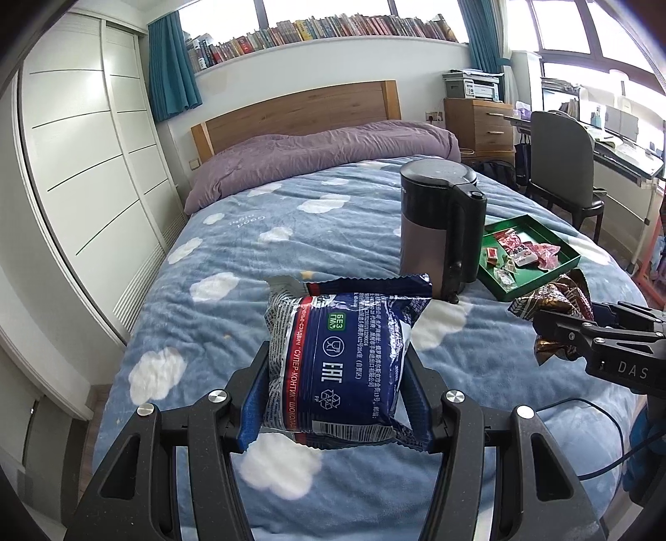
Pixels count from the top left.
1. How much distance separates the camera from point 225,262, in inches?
27.7 inches.
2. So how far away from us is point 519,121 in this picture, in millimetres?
1109 millimetres.
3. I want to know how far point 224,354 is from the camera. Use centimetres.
44.5 centimetres.
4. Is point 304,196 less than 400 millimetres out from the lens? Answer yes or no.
No.
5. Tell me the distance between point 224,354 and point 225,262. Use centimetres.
34.3 centimetres.
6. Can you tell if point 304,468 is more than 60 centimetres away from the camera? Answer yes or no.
No.
